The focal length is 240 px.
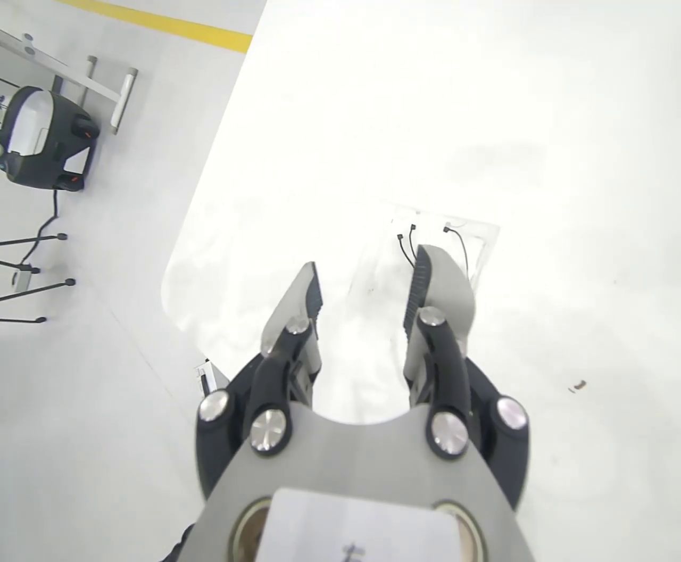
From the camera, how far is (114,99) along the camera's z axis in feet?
5.711

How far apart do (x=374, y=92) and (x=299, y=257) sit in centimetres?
18.7

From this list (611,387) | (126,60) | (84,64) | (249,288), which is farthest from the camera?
(84,64)

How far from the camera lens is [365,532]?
0.043 meters

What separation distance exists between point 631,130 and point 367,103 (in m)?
0.210

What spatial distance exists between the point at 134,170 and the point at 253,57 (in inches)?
77.89

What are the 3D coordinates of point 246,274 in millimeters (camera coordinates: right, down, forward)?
(-142, 15, 291)

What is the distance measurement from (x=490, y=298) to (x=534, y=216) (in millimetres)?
71

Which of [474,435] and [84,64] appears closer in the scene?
[474,435]

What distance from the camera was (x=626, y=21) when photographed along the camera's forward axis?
16.8cm

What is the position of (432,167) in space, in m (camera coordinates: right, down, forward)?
(0.065, -0.086, 0.214)

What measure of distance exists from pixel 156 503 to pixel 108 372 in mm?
873

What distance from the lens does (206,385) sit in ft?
3.792

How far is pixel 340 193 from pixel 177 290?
28.0 cm

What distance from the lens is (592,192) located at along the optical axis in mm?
170

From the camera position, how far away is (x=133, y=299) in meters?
1.554

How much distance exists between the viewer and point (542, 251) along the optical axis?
0.179 metres

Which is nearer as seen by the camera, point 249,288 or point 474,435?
point 474,435

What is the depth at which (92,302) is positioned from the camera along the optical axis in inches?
68.62

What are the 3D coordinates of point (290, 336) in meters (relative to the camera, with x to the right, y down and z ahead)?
(-0.025, 0.026, 0.084)

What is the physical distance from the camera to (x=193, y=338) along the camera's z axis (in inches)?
12.49

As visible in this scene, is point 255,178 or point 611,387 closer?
point 611,387

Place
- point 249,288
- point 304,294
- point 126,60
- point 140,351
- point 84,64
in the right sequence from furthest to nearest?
point 84,64
point 126,60
point 140,351
point 249,288
point 304,294
